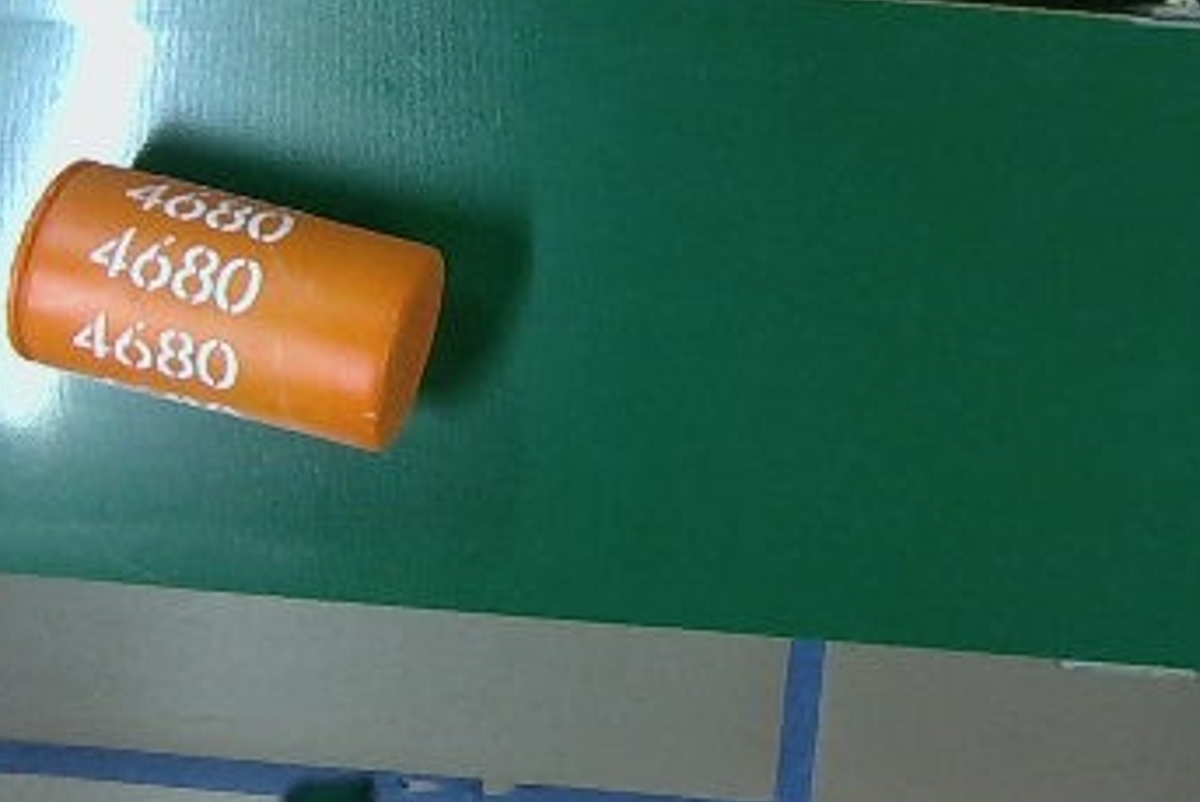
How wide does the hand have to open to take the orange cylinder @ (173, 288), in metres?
Roughly 0.046 m.
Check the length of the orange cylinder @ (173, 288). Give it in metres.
It's about 0.089 m long.
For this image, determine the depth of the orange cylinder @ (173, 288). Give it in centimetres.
It's about 34.9 cm away.
